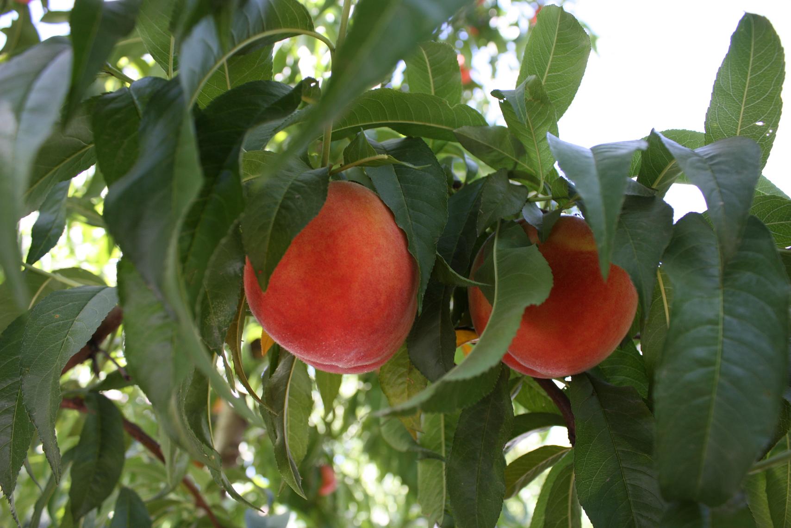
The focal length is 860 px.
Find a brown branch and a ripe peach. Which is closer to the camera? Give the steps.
Brown branch: pixel (560, 405), depth ≈ 42.7 cm
Ripe peach: pixel (341, 286), depth ≈ 35.5 cm
Depths: 35.5 < 42.7
Answer: ripe peach
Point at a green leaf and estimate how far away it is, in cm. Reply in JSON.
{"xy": [227, 168], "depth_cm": 28.7}
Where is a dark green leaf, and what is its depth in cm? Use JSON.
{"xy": [54, 351], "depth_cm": 38.5}
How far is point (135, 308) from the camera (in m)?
0.286
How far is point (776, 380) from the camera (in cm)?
28.4
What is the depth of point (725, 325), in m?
0.296
